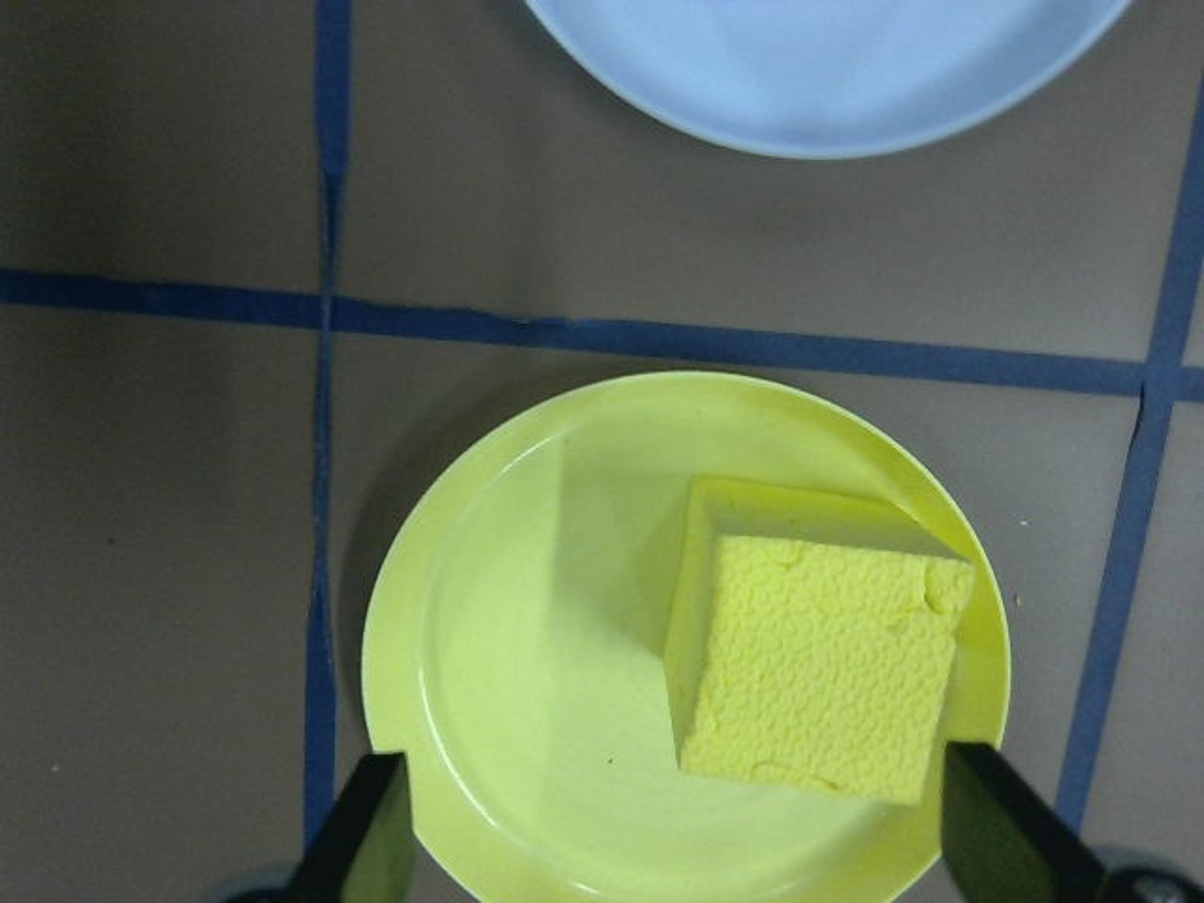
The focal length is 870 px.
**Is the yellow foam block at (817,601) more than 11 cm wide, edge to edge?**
No.

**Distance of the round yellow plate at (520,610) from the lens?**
Roughly 26.5 cm.

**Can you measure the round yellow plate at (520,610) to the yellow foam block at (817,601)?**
Roughly 9.6 cm.

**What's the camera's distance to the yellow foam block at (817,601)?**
Roughly 20.9 cm.

